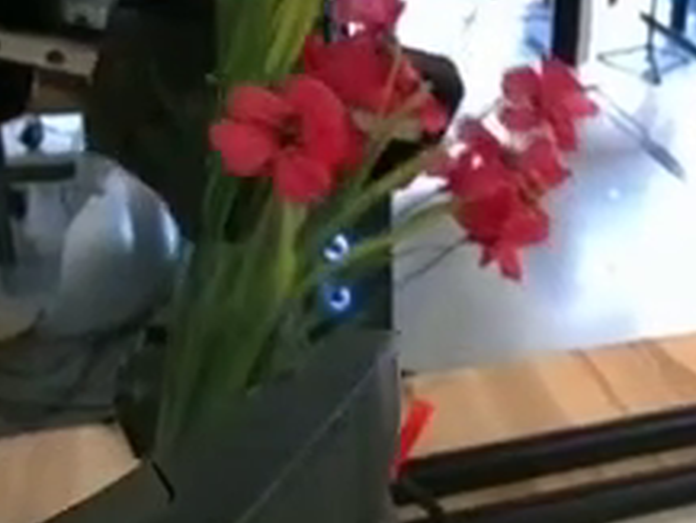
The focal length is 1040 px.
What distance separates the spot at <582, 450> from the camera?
around 0.64 m

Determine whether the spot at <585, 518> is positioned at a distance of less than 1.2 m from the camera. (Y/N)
Y

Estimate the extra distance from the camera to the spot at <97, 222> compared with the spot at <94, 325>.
around 0.40 m

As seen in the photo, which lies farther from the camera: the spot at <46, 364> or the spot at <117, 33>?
the spot at <46, 364>

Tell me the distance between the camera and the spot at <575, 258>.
around 2.63 m

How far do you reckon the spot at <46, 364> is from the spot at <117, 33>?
around 1.74 m

